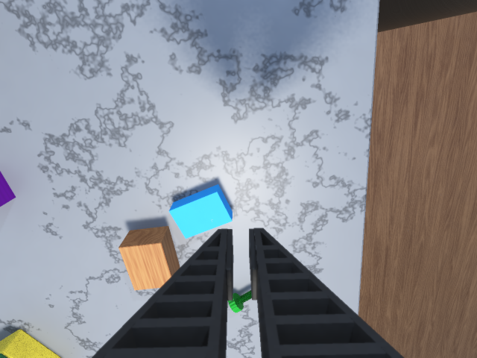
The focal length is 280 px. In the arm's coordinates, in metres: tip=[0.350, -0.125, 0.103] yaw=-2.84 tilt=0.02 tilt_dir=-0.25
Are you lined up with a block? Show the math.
Block: pixel (201, 212)
Spot straight below the gripper: (240, 161)
Error right in the image ≈ -0.037 m
Error up in the image ≈ -0.043 m
Image right, in the arm's axes = (cos(yaw), sin(yaw)) = (cos(-2.84), sin(-2.84)) = (-0.955, -0.297)
Image up, in the arm's axes = (-sin(yaw), cos(yaw)) = (0.297, -0.955)
Move = error right × image right + error up × image up = -0.037 × (-0.955, -0.297) + (-0.043) × (0.297, -0.955) = (0.023, 0.052) m
New position = tip + move = (0.350, -0.125) + (0.023, 0.052) = (0.373, -0.073) m
Distance to move = √(0.023² + 0.052²) = 0.057 m
Lined up (within 0.02 m)? 0.057 ≥ 0.02, so no
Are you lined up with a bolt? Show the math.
Bolt: pixel (238, 301)
Spot straight below the gripper: (240, 161)
Error right in the image ≈ -0.006 m
Error up in the image ≈ -0.158 m
Image right, in the arm's axes = (cos(yaw), sin(yaw)) = (cos(-2.84), sin(-2.84)) = (-0.955, -0.297)
Image up, in the arm's axes = (-sin(yaw), cos(yaw)) = (0.297, -0.955)
Move = error right × image right + error up × image up = -0.006 × (-0.955, -0.297) + (-0.158) × (0.297, -0.955) = (-0.041, 0.153) m
New position = tip + move = (0.350, -0.125) + (-0.041, 0.153) = (0.309, 0.028) m
Distance to move = √((-0.041)² + 0.153²) = 0.158 m
Lined up (within 0.02 m)? 0.158 ≥ 0.02, so no
